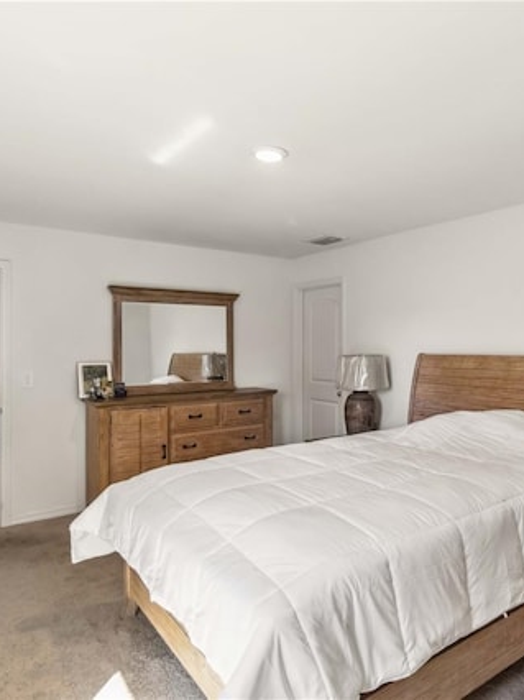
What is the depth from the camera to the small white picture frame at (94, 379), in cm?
413.5
